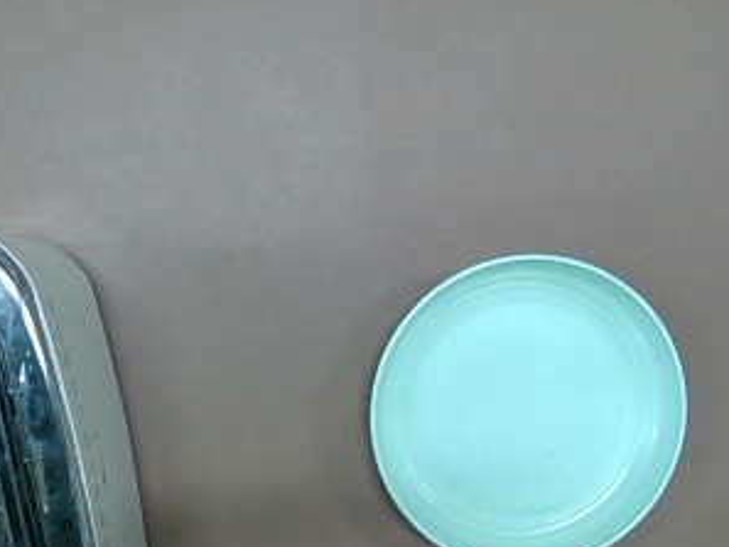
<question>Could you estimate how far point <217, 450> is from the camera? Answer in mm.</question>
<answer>596 mm.</answer>
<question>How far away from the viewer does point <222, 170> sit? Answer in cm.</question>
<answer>59.8 cm.</answer>
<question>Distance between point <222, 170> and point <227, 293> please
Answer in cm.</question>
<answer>7.6 cm.</answer>
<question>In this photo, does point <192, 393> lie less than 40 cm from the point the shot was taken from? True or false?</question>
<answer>False.</answer>
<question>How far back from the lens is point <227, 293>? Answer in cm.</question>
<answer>59.8 cm.</answer>
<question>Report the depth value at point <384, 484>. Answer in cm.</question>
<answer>60.9 cm.</answer>
